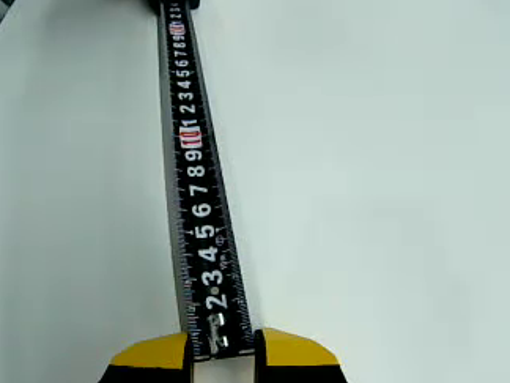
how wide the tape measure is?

2.5 centimetres

